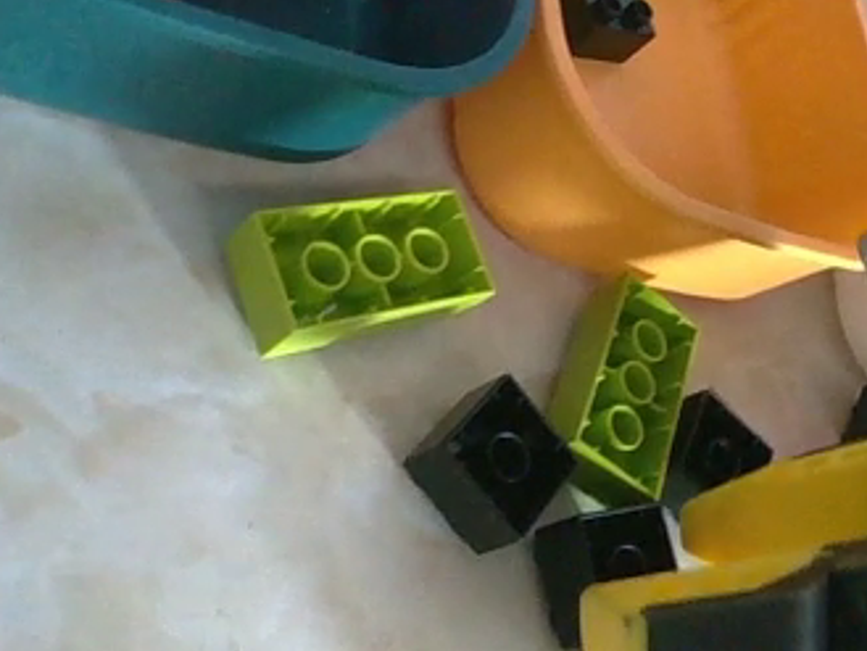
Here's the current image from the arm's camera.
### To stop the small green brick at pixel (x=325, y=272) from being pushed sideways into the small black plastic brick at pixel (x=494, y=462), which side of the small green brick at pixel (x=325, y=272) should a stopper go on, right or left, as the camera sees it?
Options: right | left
right

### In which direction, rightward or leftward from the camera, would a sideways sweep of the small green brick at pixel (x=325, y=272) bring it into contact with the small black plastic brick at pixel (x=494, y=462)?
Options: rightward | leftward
rightward

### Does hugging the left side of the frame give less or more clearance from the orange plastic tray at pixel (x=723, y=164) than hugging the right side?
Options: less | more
more

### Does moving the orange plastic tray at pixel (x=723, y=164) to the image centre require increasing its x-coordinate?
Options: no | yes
no

